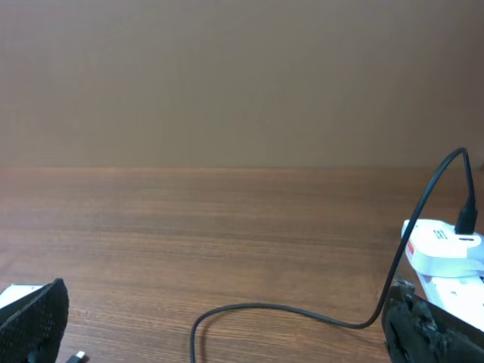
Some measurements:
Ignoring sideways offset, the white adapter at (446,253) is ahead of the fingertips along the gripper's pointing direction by 6.9 in.
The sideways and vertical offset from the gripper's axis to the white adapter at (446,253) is 8.0 in to the right and 4.5 in down.
